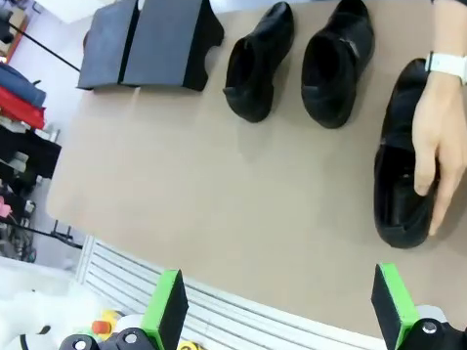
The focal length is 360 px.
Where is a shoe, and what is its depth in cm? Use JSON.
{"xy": [339, 52], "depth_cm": 50.2}
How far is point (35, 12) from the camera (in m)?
4.561
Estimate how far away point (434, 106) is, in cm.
36.5
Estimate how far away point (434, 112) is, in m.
0.365
